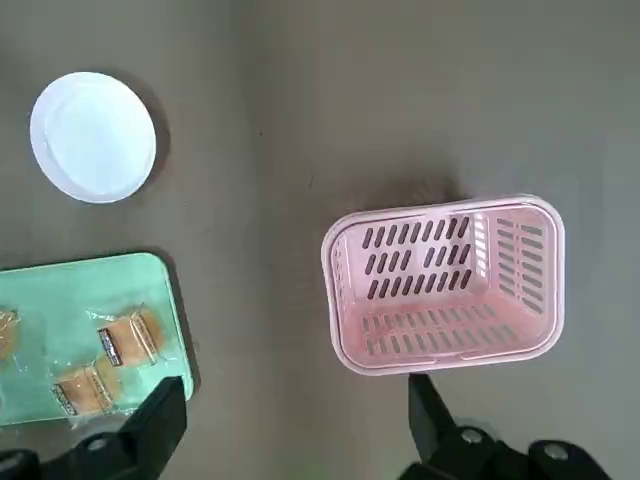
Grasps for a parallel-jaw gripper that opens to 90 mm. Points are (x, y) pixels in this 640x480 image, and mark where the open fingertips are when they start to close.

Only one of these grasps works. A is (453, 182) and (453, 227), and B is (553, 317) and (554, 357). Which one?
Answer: A

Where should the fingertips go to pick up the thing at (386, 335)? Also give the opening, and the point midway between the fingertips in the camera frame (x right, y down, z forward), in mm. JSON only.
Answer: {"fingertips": [[438, 194], [443, 219]], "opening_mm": 32, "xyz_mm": [144, -42, 466]}

